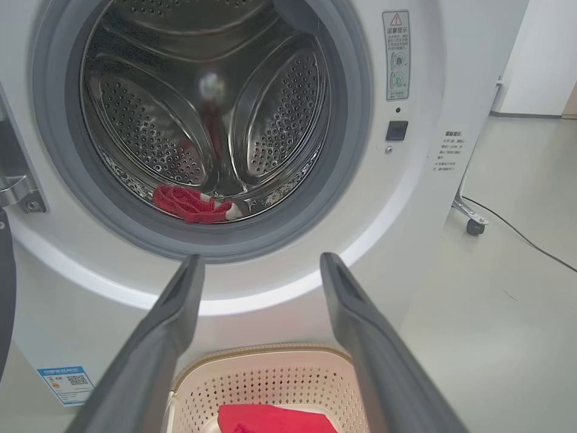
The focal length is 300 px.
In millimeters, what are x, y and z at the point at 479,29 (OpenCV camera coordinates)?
(170, -167, 281)

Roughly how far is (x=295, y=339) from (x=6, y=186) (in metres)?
0.405

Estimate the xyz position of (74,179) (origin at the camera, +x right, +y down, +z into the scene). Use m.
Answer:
(-0.215, -0.038, 0.278)

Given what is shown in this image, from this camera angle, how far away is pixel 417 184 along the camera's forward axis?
1.151 ft

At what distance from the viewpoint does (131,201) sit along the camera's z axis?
30.7 centimetres

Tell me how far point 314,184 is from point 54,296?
0.341 metres

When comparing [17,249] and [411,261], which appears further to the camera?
[411,261]

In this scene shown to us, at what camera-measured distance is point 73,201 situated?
0.287 metres

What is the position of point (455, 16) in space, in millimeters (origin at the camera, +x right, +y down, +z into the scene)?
(144, -174, 272)

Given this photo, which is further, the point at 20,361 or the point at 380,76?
the point at 20,361

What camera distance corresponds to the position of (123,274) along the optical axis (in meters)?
0.333

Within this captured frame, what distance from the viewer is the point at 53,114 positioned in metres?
0.247

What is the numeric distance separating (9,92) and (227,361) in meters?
0.396

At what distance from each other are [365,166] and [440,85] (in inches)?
4.02

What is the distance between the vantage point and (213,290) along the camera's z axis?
0.381 meters

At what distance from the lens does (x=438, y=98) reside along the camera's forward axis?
31.0cm

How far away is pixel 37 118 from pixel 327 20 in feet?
0.898

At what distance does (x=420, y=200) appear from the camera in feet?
1.180

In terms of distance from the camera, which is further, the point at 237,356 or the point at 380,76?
the point at 237,356

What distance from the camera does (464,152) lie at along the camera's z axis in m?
0.337

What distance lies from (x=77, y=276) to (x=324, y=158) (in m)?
0.317
